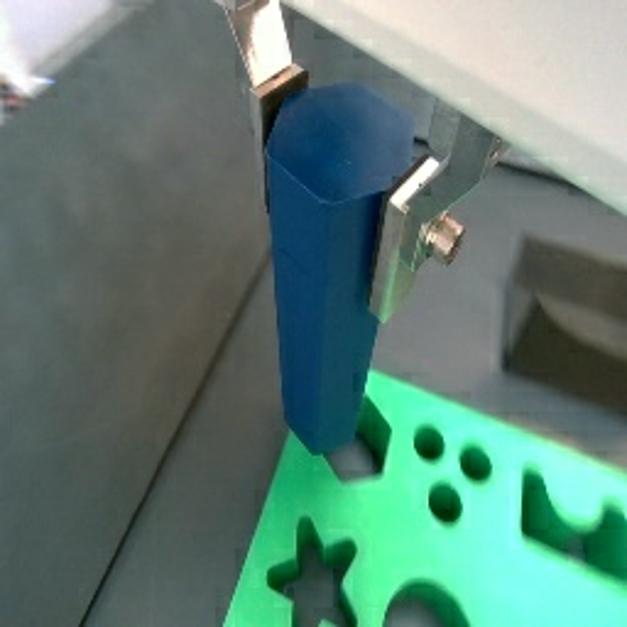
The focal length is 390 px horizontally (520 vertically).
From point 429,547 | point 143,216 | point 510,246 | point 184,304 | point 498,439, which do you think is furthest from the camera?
point 510,246

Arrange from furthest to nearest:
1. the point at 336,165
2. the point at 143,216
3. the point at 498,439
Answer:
the point at 143,216, the point at 498,439, the point at 336,165

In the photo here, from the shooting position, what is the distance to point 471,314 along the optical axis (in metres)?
0.375

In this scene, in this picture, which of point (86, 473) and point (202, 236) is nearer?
point (86, 473)

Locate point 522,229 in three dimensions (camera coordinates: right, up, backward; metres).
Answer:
(0.243, 0.074, -0.427)

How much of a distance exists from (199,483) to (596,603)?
266 mm

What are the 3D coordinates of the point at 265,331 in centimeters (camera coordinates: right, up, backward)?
(-3.9, -1.1, -37.4)

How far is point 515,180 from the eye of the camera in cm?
46.8

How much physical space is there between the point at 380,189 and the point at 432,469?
18.4cm

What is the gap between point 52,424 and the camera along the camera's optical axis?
0.816 ft

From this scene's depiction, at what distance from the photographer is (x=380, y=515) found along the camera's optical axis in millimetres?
242

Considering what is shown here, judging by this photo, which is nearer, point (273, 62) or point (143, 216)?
point (273, 62)

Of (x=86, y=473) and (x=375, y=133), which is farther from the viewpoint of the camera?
(x=86, y=473)

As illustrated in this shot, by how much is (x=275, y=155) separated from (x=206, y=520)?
0.791 ft

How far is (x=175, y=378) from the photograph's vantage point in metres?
0.325

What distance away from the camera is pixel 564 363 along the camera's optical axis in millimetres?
308

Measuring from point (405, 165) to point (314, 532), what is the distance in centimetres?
19.0

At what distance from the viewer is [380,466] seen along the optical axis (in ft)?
0.989

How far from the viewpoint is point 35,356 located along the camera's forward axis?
240 mm

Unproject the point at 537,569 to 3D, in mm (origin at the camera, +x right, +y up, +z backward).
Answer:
(137, -112, -224)

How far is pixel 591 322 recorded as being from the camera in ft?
1.169

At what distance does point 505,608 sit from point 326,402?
14.2 centimetres

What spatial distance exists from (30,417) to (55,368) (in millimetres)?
26
